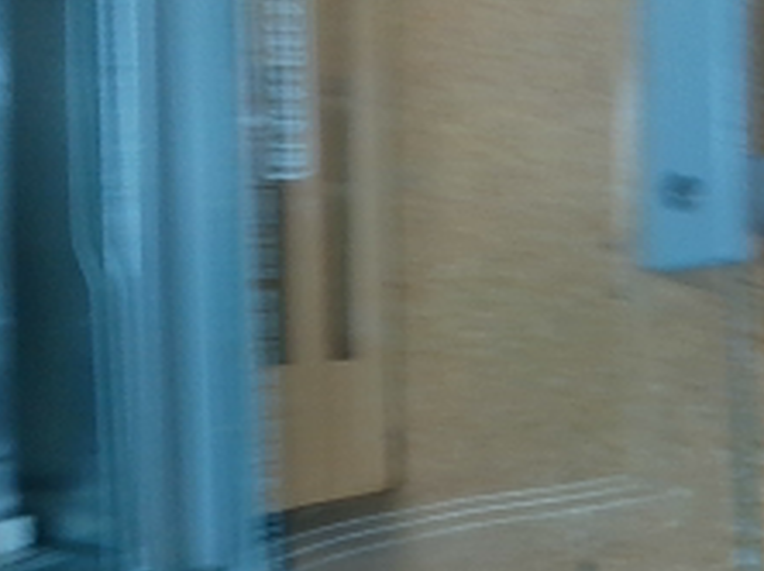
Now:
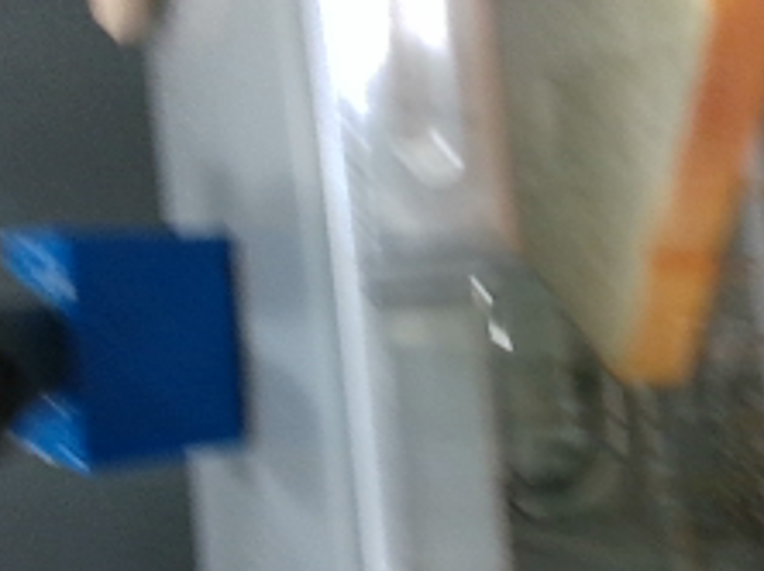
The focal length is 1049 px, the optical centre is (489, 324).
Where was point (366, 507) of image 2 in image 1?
out of view
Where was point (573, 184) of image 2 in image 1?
out of view
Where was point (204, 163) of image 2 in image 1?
out of view
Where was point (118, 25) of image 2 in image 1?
out of view
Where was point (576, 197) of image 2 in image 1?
out of view
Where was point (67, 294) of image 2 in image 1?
out of view
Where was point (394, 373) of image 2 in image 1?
out of view
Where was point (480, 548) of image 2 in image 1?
out of view
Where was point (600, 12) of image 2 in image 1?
out of view
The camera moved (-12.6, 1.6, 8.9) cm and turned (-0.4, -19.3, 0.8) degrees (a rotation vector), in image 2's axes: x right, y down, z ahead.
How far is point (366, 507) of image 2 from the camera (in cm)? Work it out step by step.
Match in image 1: out of view, so can't triangulate
Depth ≈ 18.2 cm
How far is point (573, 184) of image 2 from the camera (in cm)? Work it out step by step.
Match in image 1: out of view, so can't triangulate
Depth ≈ 28.5 cm
